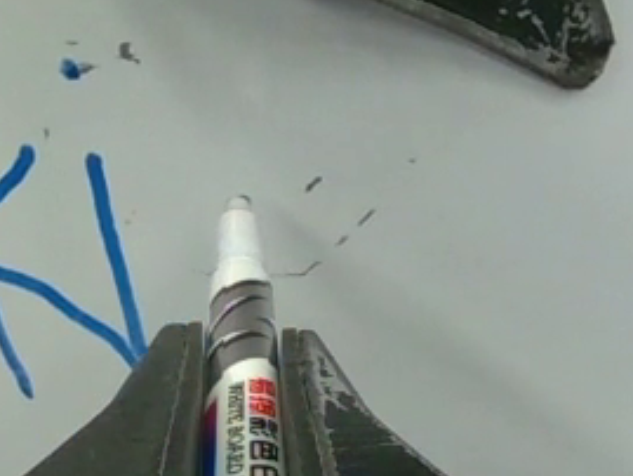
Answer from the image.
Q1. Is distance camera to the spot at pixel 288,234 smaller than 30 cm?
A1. yes

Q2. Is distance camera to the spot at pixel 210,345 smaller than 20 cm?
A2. yes

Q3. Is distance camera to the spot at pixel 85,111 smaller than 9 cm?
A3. no

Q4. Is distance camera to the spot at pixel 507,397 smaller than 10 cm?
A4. no

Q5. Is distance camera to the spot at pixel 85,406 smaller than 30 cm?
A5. yes

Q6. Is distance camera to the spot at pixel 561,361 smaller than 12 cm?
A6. no

